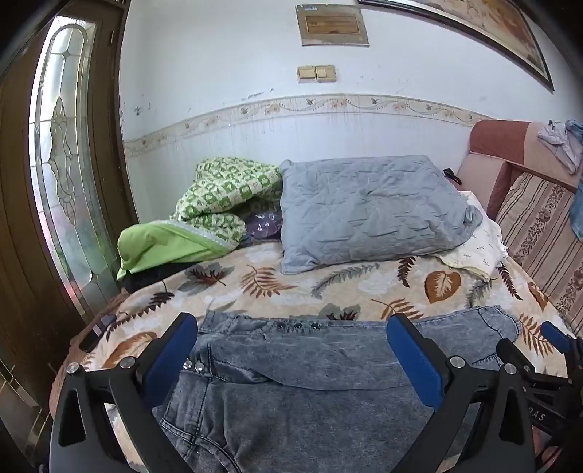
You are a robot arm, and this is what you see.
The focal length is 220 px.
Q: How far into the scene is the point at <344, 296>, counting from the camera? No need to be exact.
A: 51 cm
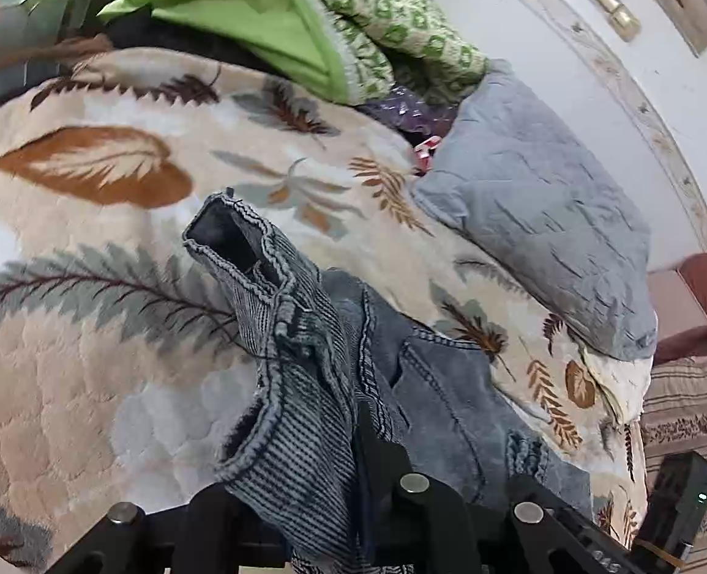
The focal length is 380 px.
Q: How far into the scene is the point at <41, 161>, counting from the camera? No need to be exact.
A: 19 cm
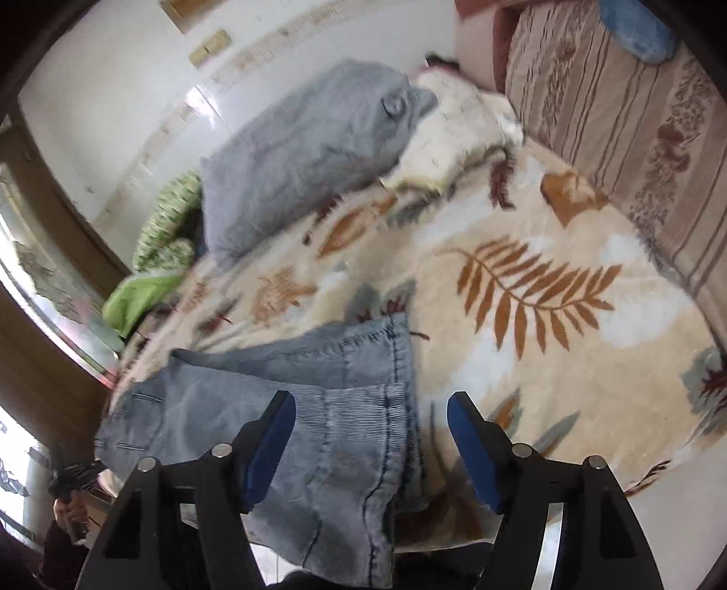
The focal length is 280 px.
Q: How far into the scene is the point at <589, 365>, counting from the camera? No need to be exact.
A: 16 cm
